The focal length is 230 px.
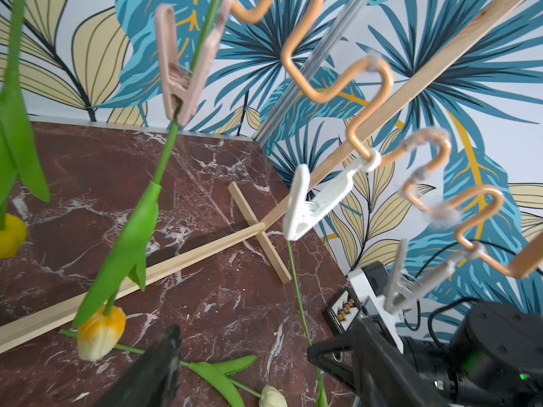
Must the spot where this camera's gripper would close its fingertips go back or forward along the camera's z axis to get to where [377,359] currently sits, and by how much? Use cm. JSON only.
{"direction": "back", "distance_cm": 1.9}

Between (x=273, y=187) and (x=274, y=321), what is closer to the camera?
(x=274, y=321)

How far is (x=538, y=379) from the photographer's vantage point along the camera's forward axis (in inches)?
7.50

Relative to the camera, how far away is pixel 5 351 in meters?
0.237

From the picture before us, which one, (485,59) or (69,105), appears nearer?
(69,105)

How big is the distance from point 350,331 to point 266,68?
648 millimetres

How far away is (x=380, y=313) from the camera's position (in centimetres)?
27.1

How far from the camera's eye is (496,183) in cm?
52.9

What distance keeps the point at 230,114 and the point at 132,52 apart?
12.72 inches

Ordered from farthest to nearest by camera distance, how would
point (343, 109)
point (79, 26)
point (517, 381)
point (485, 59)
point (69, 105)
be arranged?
point (343, 109), point (485, 59), point (69, 105), point (79, 26), point (517, 381)

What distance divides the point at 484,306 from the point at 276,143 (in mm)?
746

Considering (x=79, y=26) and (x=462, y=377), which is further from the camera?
(x=79, y=26)

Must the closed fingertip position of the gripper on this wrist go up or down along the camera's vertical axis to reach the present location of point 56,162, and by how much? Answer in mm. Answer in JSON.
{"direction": "up", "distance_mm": 113}

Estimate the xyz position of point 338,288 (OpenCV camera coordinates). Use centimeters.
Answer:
(19.5, 23.4, 67.4)

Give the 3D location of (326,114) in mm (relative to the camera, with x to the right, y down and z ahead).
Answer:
(179, -273, 747)

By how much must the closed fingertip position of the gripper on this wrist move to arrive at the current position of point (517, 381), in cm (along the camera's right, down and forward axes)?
(21.1, 9.2, 10.2)

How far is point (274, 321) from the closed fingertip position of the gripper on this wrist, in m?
0.415

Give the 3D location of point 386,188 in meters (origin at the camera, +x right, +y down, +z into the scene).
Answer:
(0.334, -0.041, 0.670)

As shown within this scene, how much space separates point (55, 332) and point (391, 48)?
86.2 cm

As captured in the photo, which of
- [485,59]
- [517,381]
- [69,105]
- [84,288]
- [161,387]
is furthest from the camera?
[485,59]

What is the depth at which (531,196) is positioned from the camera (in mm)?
500

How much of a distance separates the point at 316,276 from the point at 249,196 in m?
0.279

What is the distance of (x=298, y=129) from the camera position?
81.7cm

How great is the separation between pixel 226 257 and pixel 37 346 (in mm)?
288

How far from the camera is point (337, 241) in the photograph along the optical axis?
0.785 meters

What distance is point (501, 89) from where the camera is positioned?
0.503m

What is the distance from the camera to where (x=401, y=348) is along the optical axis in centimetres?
26.7
